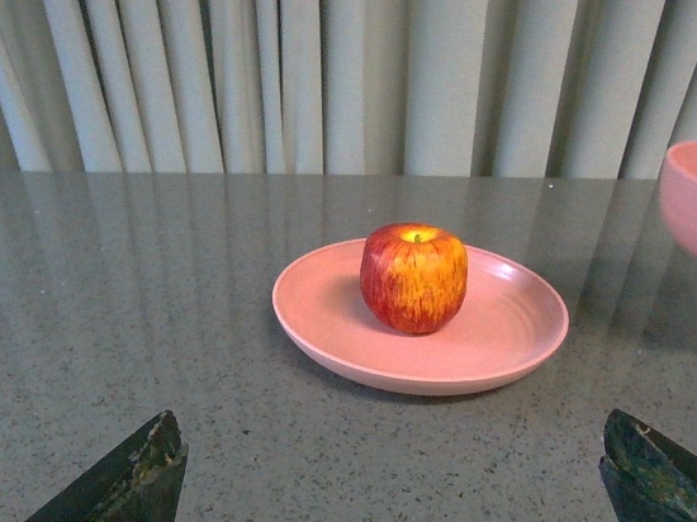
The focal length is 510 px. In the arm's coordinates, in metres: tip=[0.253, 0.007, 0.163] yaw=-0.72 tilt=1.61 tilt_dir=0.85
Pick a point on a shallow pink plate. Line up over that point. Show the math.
Shallow pink plate: pixel (503, 349)
Going straight down, the gripper lands: below the image
Error right in the image ≈ 0.104 m
Error up in the image ≈ 0.199 m
Image right, in the arm's axes = (cos(yaw), sin(yaw)) = (cos(-0.72), sin(-0.72)) = (0.752, -0.659)
Image up, in the arm's axes = (-sin(yaw), cos(yaw)) = (0.659, 0.752)
Move = error right · image right + error up · image up = 0.104 · (0.752, -0.659) + 0.199 · (0.659, 0.752) = (0.209, 0.081) m
Target = tip + move = (0.253, 0.007) + (0.209, 0.081) = (0.462, 0.088) m
Length of the move = √(0.209² + 0.081²) = 0.224 m
Lined up already (within 0.02 m)? 0.224 ≥ 0.02, so no
